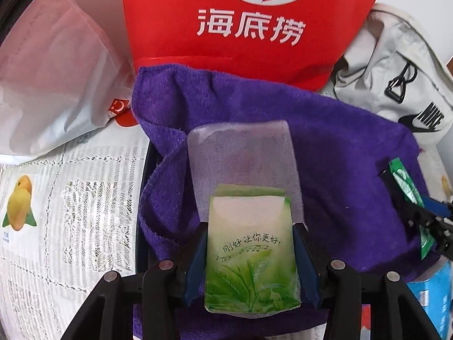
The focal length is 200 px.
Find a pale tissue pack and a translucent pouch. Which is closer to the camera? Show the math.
Pale tissue pack: at (252, 253), depth ≈ 10.1 cm
Translucent pouch: at (242, 160), depth ≈ 15.9 cm
Compare the depths: 10.1 < 15.9
Closer to the camera: pale tissue pack
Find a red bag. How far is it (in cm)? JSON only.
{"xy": [255, 20], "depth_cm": 12.8}
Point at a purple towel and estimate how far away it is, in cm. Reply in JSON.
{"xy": [333, 163], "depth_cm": 19.9}
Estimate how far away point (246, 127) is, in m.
0.172
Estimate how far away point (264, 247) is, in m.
0.103
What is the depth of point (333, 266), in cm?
7.1
